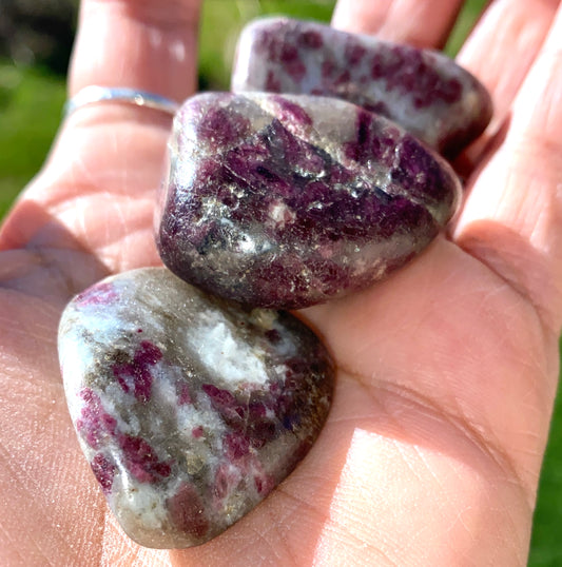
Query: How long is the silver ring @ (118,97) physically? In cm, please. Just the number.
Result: 2.0
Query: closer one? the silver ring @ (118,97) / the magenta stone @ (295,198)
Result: magenta stone
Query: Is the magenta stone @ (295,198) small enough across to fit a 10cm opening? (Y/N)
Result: Y
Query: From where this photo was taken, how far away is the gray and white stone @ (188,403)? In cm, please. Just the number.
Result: 12.8
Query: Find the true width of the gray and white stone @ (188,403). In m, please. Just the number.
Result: 0.036
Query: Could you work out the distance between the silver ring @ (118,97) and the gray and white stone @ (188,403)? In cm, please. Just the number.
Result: 7.6
